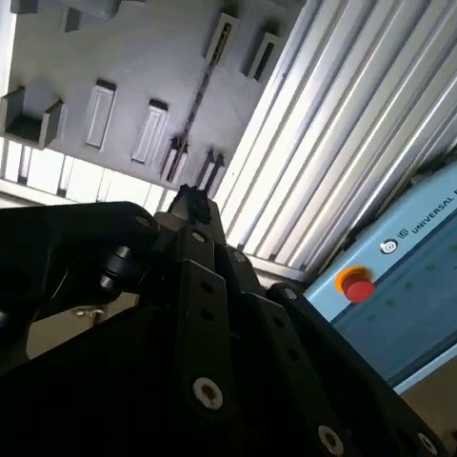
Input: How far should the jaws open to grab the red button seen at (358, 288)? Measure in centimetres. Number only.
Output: 3.0
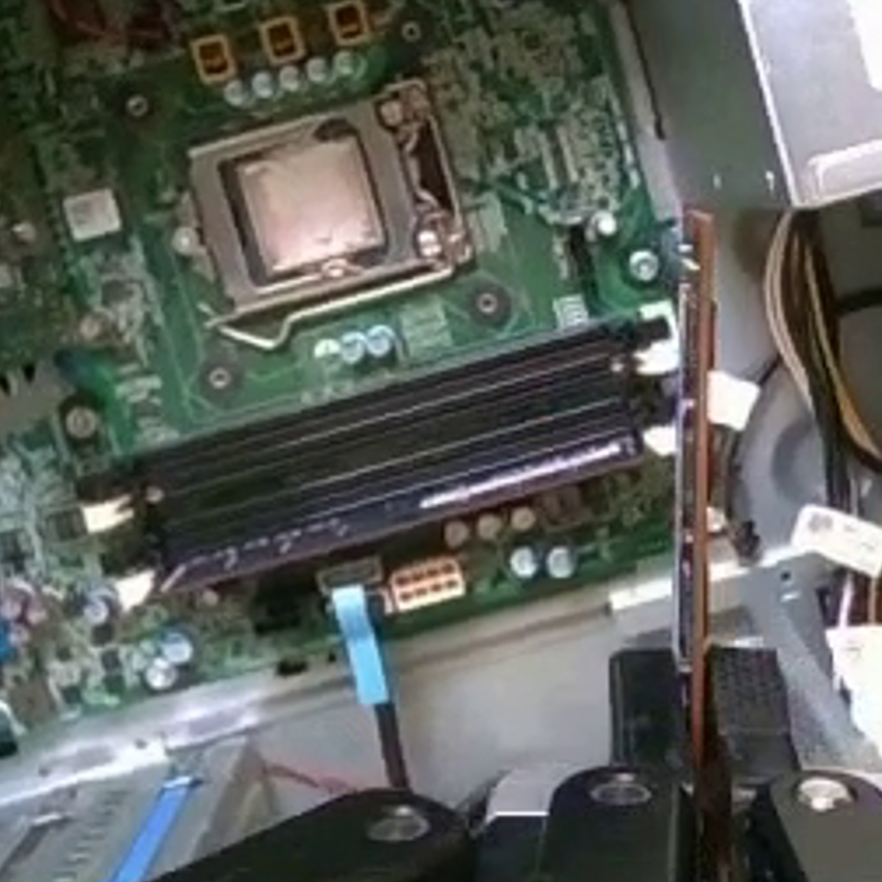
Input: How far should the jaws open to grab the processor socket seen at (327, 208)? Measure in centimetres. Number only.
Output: 6.7
